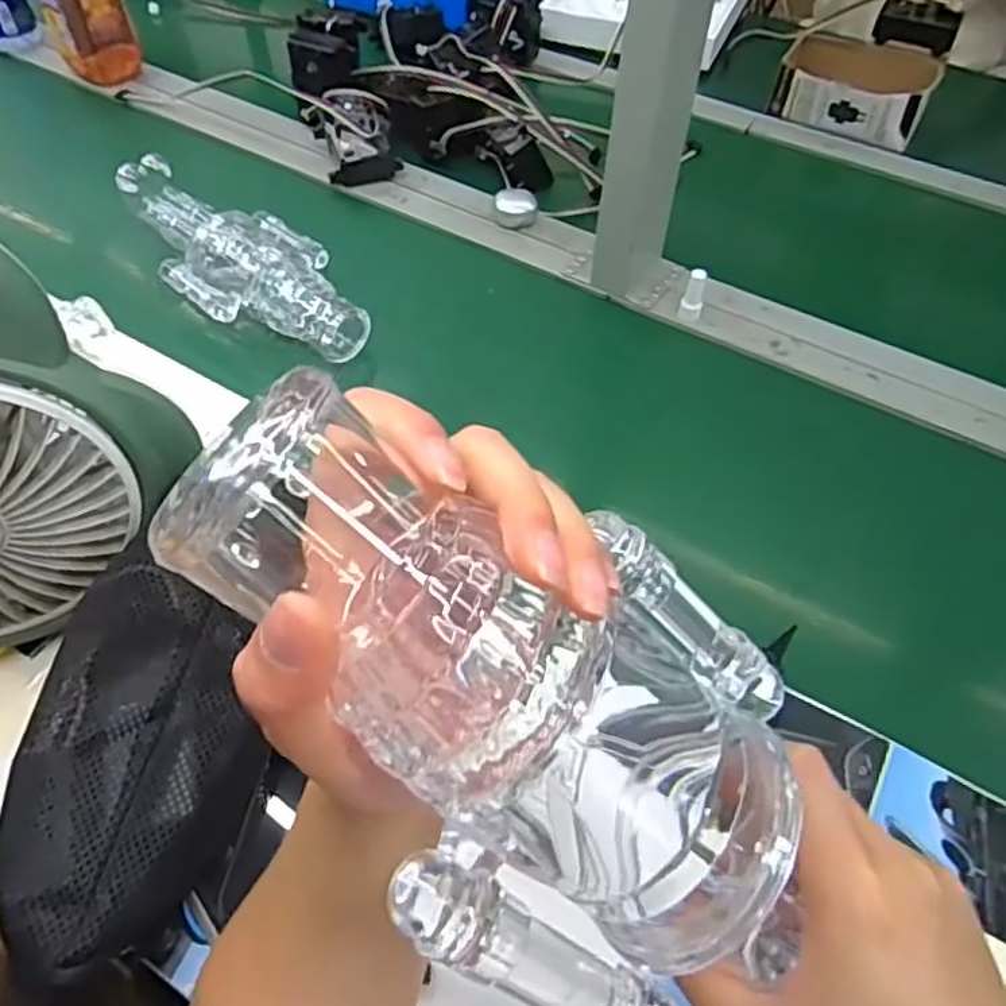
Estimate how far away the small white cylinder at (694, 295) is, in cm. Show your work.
Opposite edges: (701, 268), (686, 322)
True span: about 5.2 cm
Span in the image = sqrt((701 - 686)^2 + (322 - 268)^2) = 56 px
Focal length: about 790 px
Distance from the camera = focal length * true span / span in the image = 790 * 5.2 / 56 = 73.4 cm
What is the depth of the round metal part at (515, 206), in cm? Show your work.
Opposite edges: (492, 208), (538, 208)
True span: about 4.9 cm
Span in the image = 538 - 492 = 46 px
Distance from the camera = focal length * true span / span in the image = 790 * 4.9 / 46 = 84.2 cm
